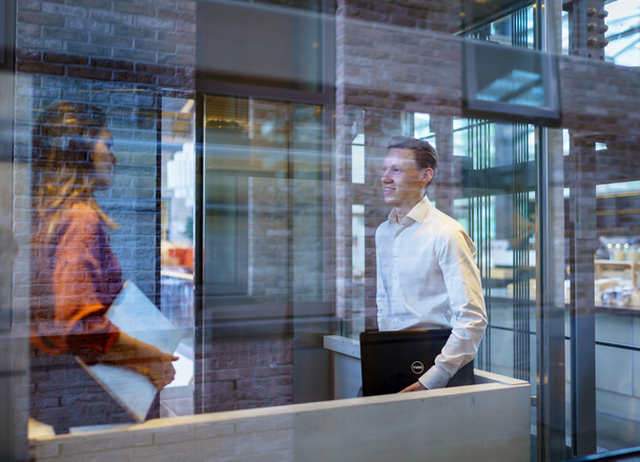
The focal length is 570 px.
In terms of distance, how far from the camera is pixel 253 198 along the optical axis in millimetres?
2287

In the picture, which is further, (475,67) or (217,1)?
(475,67)

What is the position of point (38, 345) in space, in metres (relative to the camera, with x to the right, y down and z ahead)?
(-0.90, 0.37, 1.83)

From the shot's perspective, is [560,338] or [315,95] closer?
[315,95]

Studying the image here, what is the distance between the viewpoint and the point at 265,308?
2.32 metres

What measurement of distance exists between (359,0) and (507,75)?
80 cm

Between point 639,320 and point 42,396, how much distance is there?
2.72 meters

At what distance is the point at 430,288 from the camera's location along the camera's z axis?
1951 millimetres

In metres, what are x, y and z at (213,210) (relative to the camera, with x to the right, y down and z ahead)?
(-0.40, -0.08, 2.18)

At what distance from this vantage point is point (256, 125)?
7.43 feet

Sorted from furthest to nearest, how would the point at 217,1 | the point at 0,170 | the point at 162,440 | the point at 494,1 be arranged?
1. the point at 494,1
2. the point at 217,1
3. the point at 0,170
4. the point at 162,440

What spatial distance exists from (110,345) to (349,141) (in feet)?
4.12

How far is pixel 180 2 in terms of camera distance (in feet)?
6.81

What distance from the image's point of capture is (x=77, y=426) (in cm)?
172

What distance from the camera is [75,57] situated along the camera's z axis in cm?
192

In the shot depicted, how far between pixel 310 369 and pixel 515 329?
3.57 ft

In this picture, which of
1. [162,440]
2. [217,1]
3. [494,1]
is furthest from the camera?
[494,1]

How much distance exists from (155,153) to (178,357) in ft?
2.43

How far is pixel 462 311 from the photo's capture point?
185 cm

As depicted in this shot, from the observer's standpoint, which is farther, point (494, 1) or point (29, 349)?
point (494, 1)

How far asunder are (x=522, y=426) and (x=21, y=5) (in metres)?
2.15

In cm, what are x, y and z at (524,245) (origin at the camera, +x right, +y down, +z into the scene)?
(100, 7, 278)

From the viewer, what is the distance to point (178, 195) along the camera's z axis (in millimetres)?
2076
